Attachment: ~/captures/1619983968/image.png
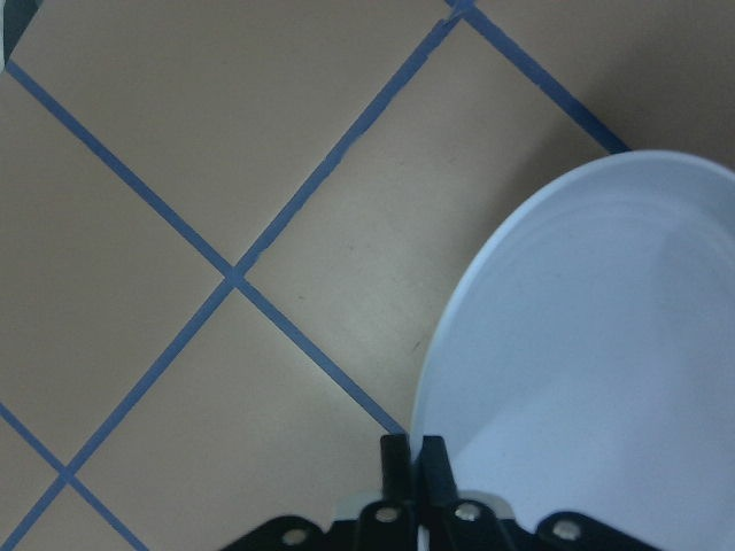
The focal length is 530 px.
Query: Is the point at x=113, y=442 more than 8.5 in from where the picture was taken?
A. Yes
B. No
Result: A
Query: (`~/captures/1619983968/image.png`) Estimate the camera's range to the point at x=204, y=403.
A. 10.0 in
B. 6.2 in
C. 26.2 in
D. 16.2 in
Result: D
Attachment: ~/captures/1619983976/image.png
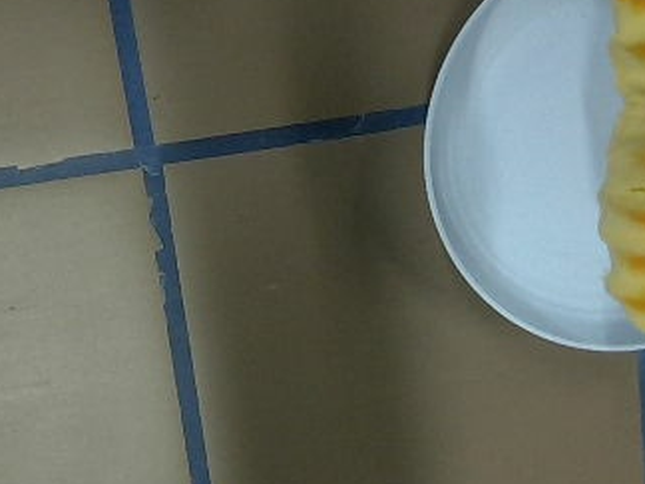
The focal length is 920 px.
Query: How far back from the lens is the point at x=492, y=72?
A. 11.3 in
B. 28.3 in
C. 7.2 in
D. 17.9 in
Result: D
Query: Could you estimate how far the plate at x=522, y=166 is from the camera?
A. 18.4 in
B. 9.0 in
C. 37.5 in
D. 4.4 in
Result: A
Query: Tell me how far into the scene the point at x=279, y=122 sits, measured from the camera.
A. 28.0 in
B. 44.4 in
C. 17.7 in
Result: C
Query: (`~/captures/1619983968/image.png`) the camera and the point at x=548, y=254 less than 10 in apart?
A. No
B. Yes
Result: B
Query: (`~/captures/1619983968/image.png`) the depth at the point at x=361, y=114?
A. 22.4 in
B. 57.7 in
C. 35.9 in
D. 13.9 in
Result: D
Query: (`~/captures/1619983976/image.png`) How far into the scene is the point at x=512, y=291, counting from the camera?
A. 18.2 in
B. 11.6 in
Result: A
